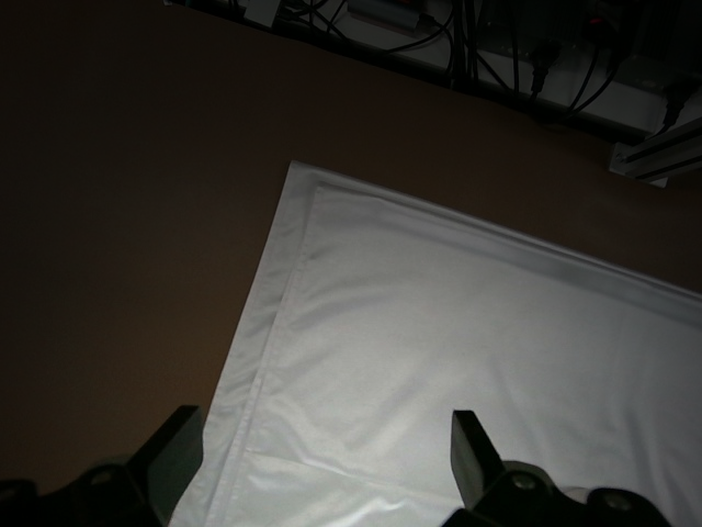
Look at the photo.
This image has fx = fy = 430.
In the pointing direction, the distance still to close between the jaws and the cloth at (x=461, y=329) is 15 inches.
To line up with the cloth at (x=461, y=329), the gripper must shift right.
